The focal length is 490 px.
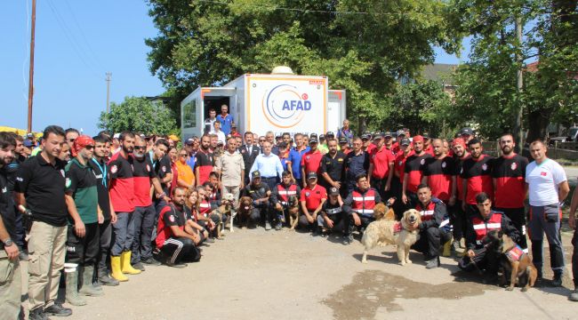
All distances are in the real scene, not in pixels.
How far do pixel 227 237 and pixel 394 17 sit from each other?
14.3 metres

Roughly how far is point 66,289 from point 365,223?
5412 mm

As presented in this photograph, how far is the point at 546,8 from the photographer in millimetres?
12172

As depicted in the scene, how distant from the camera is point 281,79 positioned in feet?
41.8

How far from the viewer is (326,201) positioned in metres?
9.87

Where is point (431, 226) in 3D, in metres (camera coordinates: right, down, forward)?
(2.25, 1.04, 7.69)

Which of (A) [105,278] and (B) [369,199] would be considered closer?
(A) [105,278]

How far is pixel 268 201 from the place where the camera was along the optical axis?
10641 mm

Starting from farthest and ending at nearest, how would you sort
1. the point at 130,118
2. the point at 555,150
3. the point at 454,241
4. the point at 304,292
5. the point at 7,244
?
the point at 555,150
the point at 130,118
the point at 454,241
the point at 304,292
the point at 7,244

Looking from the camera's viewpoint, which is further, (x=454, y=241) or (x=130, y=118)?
(x=130, y=118)

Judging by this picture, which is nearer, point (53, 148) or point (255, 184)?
point (53, 148)

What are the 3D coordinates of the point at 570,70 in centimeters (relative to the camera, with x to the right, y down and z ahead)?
(638, -203, 1106)

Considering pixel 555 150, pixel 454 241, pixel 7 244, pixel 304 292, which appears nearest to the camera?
pixel 7 244

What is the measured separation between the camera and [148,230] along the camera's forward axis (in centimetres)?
744

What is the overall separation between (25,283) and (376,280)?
4.80 metres

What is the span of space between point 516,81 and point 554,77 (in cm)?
134

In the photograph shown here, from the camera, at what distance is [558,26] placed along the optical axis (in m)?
11.8

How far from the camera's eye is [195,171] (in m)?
10.5

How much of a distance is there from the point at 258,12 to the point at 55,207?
19623mm

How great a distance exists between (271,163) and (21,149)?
4.94 meters

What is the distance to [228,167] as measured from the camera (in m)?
10.7

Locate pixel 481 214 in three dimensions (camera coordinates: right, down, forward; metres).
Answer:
(2.74, 0.78, 6.94)

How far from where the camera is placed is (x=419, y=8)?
20.8m
